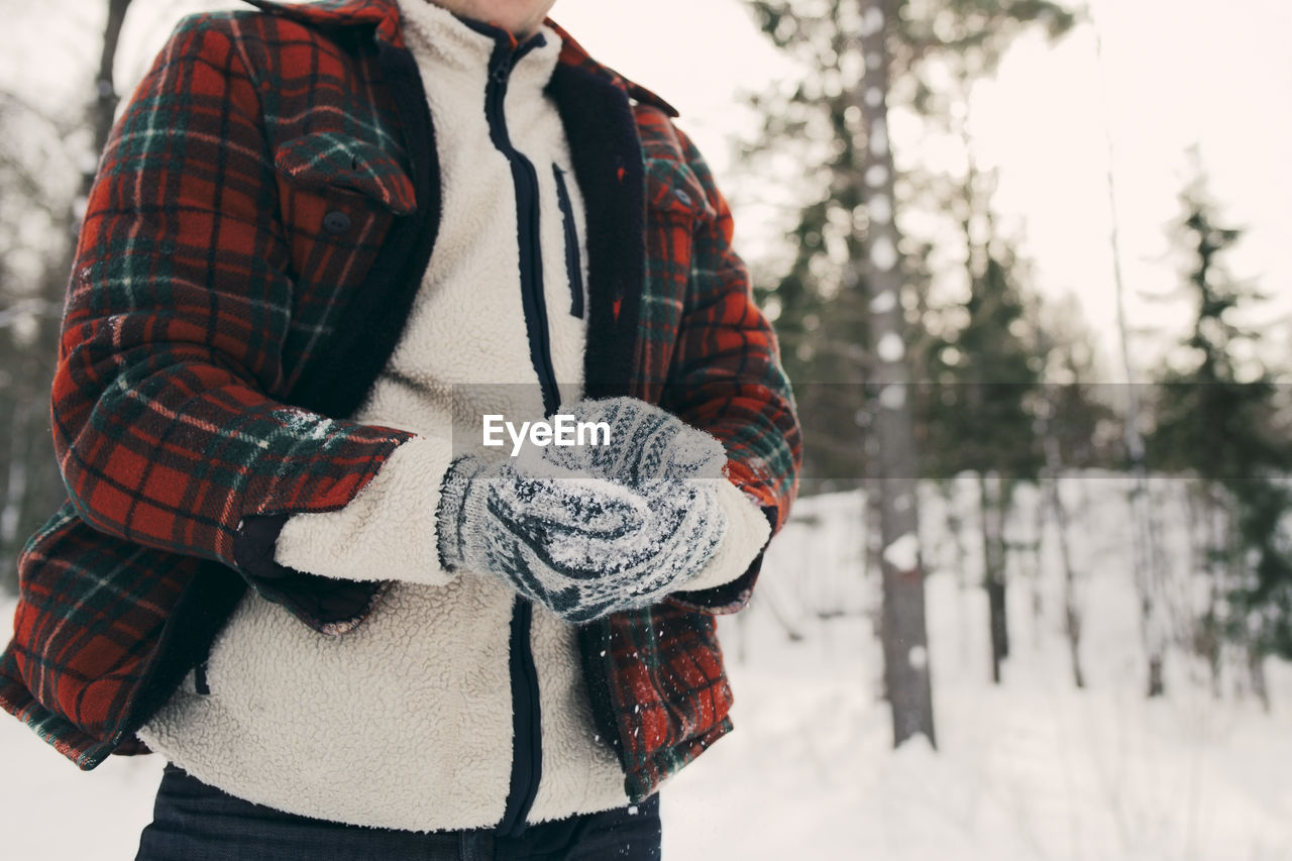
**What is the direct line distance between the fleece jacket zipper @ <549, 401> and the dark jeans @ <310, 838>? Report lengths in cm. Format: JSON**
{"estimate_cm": 38.7}

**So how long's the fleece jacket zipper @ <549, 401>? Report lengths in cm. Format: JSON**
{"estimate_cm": 64.9}

